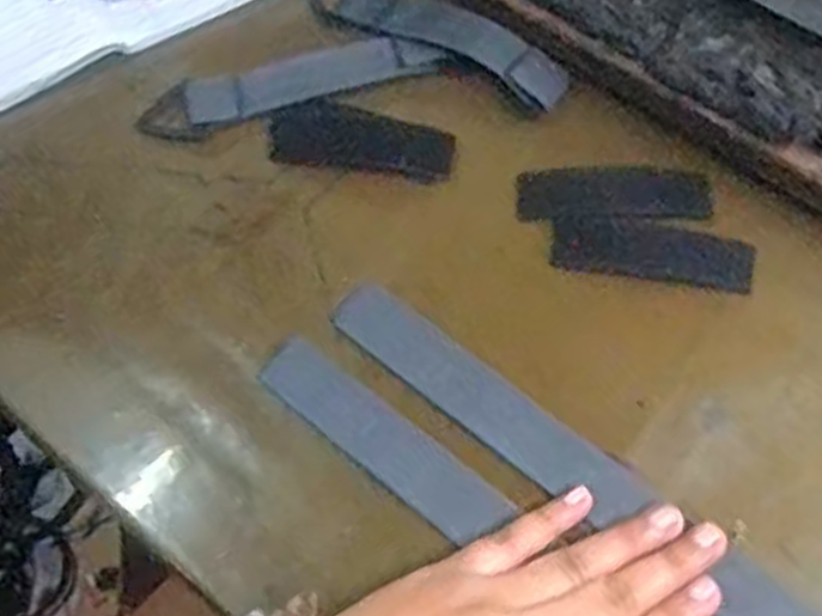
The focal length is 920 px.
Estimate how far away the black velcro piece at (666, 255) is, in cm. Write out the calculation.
Edge pixels: (551, 238), (755, 264)
Real size ≈ 9.0 cm
Apparent size = √((755 - 551)² + (264 - 238)²) = 206 px
Depth = focal length · real size / apparent size = 920 · 9.0 / 206 = 40.2 cm
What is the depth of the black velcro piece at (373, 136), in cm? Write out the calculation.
Edge pixels: (266, 127), (455, 152)
Real size ≈ 9.2 cm
Apparent size = √((455 - 266)² + (152 - 127)²) = 191 px
Depth = focal length · real size / apparent size = 920 · 9.2 / 191 = 44.3 cm
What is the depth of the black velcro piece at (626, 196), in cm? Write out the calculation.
Edge pixels: (516, 194), (712, 193)
Real size ≈ 8.7 cm
Apparent size = √((712 - 516)² + (194 - 193)²) = 196 px
Depth = focal length · real size / apparent size = 920 · 8.7 / 196 = 40.8 cm
